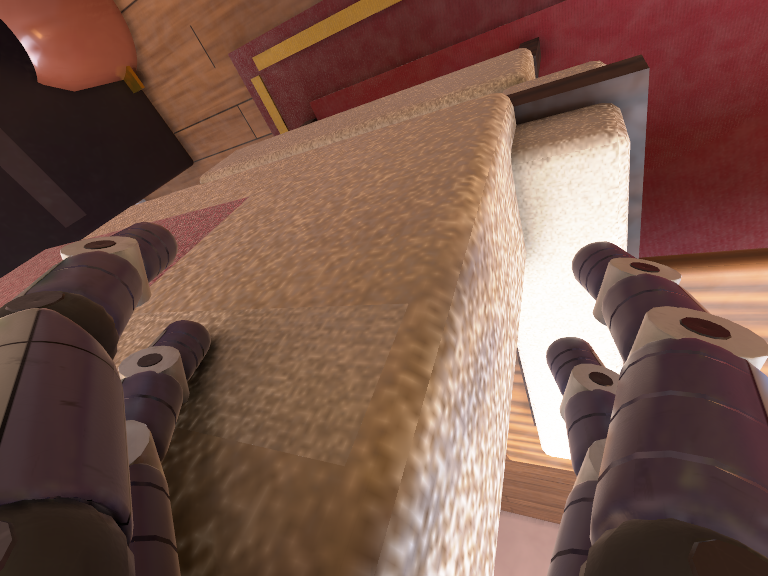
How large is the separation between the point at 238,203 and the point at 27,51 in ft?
4.135

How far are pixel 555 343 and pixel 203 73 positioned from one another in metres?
1.561

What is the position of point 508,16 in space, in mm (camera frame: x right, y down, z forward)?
(311, -678, 893)

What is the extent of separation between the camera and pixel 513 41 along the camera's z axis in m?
0.916

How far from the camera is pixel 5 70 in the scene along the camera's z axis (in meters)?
1.087

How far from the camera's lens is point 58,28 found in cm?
110.2

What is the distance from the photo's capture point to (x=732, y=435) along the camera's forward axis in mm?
65

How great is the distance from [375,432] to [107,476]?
8.6 centimetres

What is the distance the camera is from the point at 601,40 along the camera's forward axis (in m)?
0.860

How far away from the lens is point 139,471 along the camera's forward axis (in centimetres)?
12.1

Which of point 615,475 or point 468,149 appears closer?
point 615,475

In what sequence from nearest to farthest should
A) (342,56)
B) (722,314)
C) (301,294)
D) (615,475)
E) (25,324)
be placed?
(615,475), (25,324), (301,294), (722,314), (342,56)

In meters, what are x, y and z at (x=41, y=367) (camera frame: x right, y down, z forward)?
(-0.071, 0.016, 0.074)

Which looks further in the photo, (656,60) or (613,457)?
(656,60)

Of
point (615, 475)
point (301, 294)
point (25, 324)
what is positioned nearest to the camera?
point (615, 475)

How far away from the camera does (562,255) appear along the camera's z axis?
0.404m

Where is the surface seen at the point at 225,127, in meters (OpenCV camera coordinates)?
(-0.637, -0.645, 1.437)

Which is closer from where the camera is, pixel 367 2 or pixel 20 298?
pixel 20 298

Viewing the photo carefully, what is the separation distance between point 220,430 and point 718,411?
0.560 ft

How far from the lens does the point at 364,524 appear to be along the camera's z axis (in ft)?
0.370

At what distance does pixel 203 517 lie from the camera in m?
0.131

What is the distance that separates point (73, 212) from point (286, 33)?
36.46 inches

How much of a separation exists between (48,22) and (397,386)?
5.314 feet
